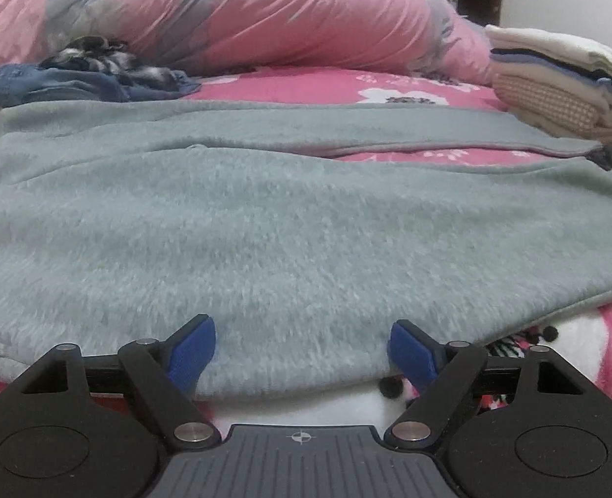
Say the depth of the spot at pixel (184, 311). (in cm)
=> 16.0 centimetres
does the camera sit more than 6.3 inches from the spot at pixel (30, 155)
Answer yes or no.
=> yes
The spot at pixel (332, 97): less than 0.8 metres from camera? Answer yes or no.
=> yes
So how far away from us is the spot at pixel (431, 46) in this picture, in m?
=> 0.852 metres
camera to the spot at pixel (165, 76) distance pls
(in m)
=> 0.553 metres
